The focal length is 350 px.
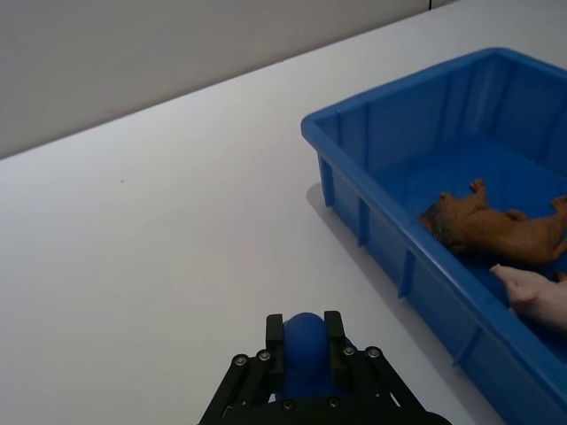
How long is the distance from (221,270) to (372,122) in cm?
15.0

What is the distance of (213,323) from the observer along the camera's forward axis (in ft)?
0.718

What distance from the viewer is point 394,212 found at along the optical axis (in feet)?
0.538

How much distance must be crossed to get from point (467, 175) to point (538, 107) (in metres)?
0.066

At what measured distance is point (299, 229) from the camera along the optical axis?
0.859 feet

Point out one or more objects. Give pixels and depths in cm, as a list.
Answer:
- brown doll (496, 231): 19.3 cm
- pink doll (541, 297): 17.2 cm

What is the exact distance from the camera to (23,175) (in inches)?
14.20

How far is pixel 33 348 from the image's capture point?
222 mm

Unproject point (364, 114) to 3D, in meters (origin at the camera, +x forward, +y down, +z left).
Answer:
(0.243, -0.065, -0.056)

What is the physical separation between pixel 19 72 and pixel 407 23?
496mm

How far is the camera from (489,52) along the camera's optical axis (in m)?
0.261

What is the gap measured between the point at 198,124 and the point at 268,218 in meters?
0.172

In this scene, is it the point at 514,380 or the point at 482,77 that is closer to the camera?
the point at 514,380

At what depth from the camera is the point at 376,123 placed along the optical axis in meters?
0.253

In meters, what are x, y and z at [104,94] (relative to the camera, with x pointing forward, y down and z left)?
(0.414, -0.135, 0.215)

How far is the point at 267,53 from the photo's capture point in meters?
0.473

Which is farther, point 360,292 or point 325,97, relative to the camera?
point 325,97
